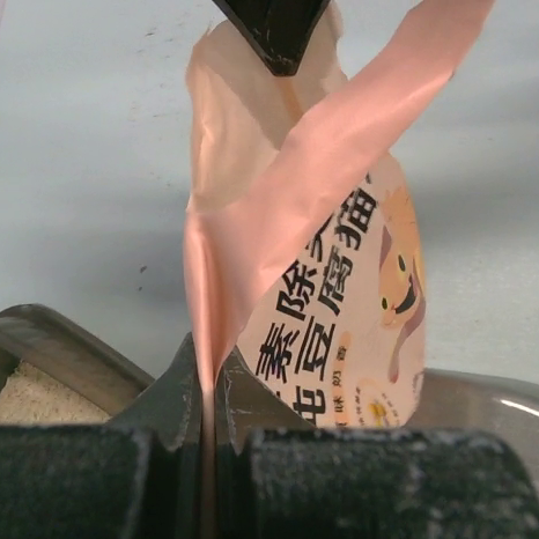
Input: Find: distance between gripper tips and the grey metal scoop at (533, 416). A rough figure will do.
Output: 10 in.
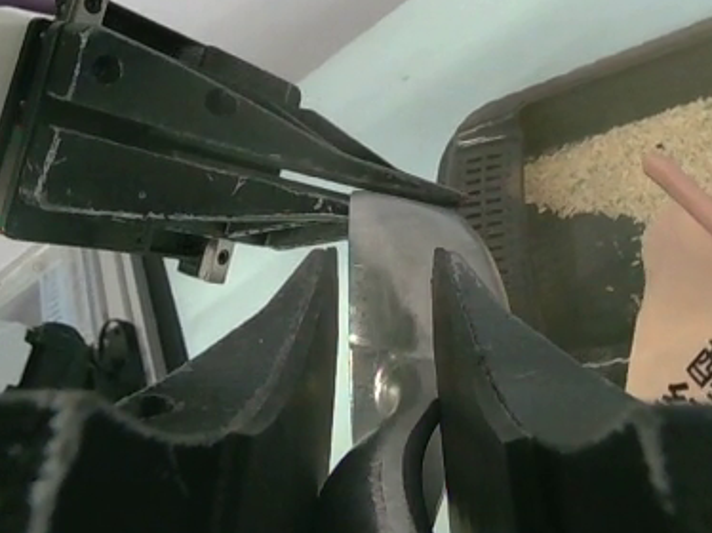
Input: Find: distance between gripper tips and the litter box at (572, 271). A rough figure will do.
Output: 18 in.
